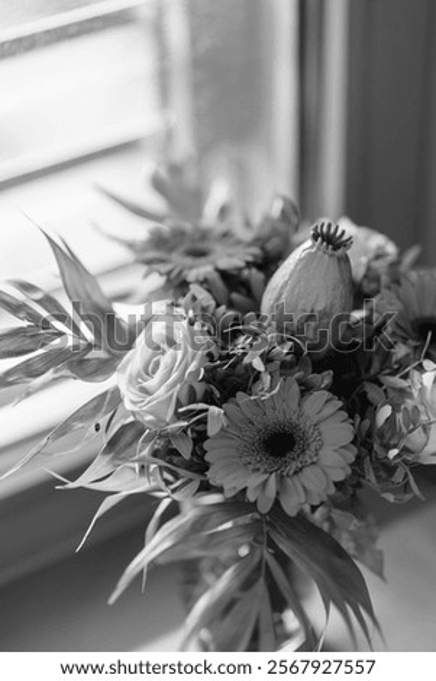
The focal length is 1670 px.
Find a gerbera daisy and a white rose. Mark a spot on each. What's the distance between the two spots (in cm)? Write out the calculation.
Gerbera daisy: at (281, 446), depth ≈ 84.4 cm
White rose: at (161, 367), depth ≈ 82.9 cm
Difference in the image plane ≈ 7.3 cm
Depth difference = 84.4 - 82.9 = 1.5 cm
Distance = sqrt(difference in the image plane^2 + depth difference^2) = sqrt(7.3^2 + 1.5^2) = 7.5 cm
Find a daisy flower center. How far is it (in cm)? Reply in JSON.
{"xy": [281, 446], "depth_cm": 84.4}
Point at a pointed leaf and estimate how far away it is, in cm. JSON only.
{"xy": [325, 565], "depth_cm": 86.4}
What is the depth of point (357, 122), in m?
1.060
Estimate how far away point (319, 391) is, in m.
0.839
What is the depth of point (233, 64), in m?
1.063
